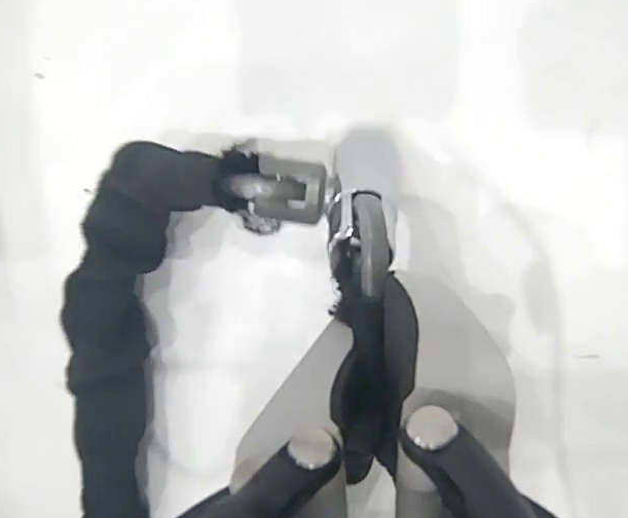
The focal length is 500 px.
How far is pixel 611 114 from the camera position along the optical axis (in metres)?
0.132

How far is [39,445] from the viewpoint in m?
0.240

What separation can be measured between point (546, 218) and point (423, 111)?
0.049 metres

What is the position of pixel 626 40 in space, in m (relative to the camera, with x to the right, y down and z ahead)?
(0.083, -0.059, 0.128)

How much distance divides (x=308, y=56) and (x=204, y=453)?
0.519ft

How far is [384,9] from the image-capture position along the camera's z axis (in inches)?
5.83

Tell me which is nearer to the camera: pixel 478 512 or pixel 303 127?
pixel 478 512

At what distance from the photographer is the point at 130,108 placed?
183 mm

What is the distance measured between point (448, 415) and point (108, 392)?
0.521 feet

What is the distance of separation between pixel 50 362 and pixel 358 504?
14.8cm

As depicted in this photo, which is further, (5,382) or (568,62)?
(5,382)

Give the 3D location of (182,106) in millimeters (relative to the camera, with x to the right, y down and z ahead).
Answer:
(-43, -50, 176)

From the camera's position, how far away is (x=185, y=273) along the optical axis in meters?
0.190

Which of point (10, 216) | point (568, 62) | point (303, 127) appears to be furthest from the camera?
point (10, 216)

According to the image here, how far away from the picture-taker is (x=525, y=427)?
157 millimetres

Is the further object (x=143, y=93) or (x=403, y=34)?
(x=143, y=93)

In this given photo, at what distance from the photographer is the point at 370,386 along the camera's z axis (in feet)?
0.378

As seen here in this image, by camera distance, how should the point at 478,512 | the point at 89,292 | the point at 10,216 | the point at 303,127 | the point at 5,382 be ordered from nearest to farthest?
1. the point at 478,512
2. the point at 303,127
3. the point at 89,292
4. the point at 10,216
5. the point at 5,382

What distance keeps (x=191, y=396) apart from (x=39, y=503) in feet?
0.413

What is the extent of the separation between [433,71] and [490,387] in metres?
0.097

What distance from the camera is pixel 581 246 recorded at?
0.463 ft

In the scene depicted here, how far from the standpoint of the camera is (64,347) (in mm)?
219

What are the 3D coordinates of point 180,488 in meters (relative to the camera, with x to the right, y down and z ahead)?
(-0.060, 0.102, 0.215)
